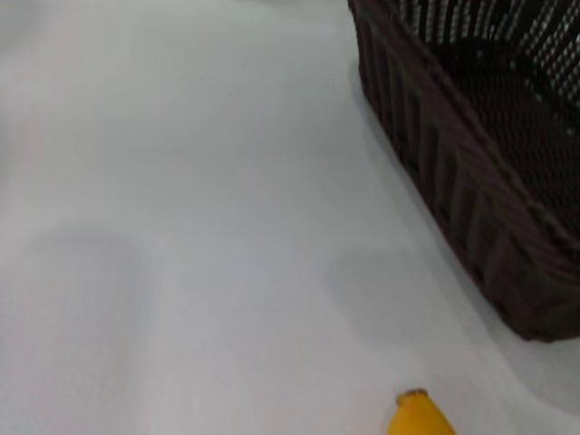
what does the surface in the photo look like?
a smooth, plain white surface
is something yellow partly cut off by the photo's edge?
yes, at the bottom
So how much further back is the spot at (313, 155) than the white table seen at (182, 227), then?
by 5.4 cm
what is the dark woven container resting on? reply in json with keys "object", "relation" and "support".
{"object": "dark brown basket", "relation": "on", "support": "white surface"}
